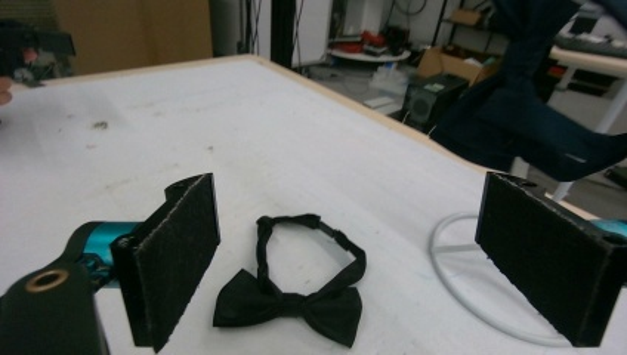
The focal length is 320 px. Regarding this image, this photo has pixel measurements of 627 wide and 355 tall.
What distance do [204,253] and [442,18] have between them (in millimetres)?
3362

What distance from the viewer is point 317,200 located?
0.335m

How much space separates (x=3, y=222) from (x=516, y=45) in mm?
396

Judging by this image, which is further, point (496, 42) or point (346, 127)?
point (496, 42)

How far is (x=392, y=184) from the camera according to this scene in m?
0.370

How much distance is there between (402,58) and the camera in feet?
9.525

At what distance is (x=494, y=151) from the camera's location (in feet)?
0.571

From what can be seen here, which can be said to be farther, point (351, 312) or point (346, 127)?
point (346, 127)

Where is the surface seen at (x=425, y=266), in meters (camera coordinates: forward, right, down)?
(0.275, 0.095, 0.077)

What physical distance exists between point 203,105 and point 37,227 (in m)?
0.279

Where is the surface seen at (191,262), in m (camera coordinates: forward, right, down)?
(0.081, -0.031, 0.022)

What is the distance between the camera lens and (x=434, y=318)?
236 millimetres

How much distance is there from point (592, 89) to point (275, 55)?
1.547 metres

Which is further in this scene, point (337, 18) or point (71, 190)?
point (337, 18)

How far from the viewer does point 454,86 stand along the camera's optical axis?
1617 mm

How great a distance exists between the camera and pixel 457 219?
12.93 inches

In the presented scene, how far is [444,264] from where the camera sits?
0.915ft
